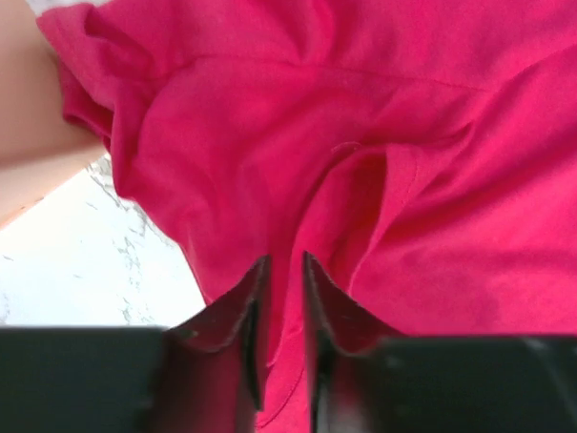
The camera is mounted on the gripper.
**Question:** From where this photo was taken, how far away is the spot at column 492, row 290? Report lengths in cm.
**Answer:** I'd estimate 19.4 centimeters.

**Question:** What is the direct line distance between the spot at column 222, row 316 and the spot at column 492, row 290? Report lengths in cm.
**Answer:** About 16.4 centimeters apart.

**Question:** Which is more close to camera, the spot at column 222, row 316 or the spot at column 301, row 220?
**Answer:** Pretty sure it's the spot at column 222, row 316.

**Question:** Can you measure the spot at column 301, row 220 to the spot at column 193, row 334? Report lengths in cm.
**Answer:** The distance is about 11.1 centimeters.

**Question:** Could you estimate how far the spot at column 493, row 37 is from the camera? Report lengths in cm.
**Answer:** The spot at column 493, row 37 sits about 14.9 centimeters away.

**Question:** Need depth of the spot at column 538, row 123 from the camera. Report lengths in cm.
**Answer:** 16.7 centimeters, roughly.

